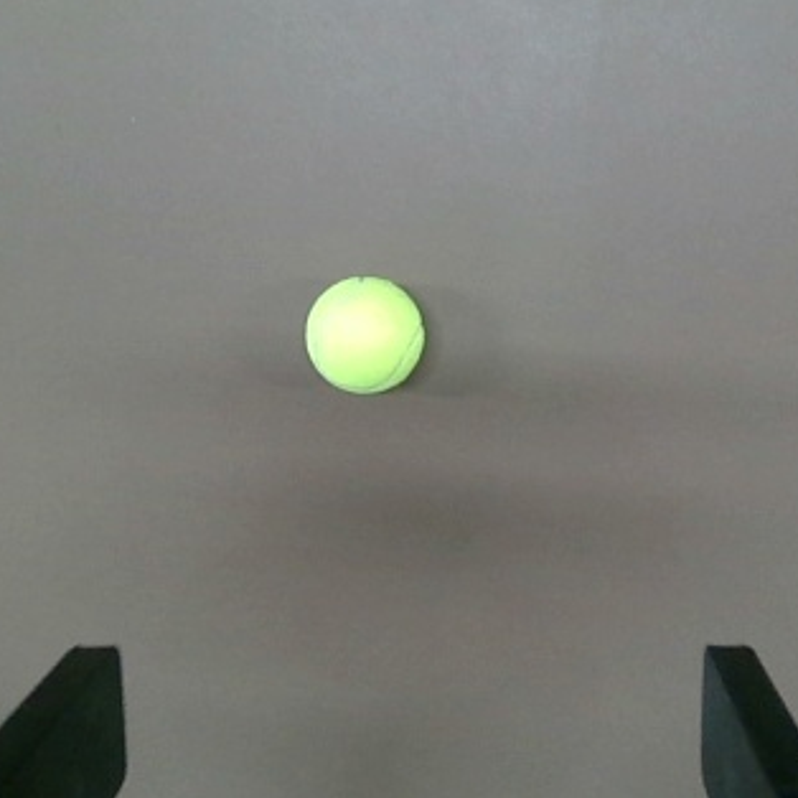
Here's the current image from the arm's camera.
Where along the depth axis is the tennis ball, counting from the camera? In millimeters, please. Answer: 535 mm
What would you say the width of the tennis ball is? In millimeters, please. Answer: 64 mm
